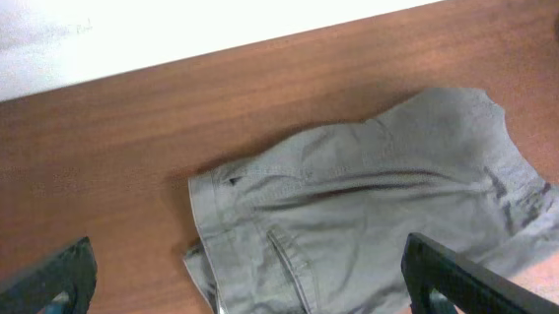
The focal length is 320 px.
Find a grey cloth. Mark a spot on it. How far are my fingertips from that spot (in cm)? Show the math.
Where the fingertips would meet: pixel (248, 252), depth ≈ 9.5 cm
Grey cloth: pixel (311, 209), depth ≈ 46.8 cm
Ahead = object depth - fingertip depth = 46.8 - 9.5 = 37.3 cm
Right of the fingertips ≈ 8.8 cm
Down from the fingertips ≈ 6.8 cm
Distance = √(ahead² + right² + down²) = √(37.3² + 8.8² + 6.8²) = 38.9 cm
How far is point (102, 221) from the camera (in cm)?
50.1
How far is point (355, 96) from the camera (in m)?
0.572
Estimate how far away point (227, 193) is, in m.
0.470
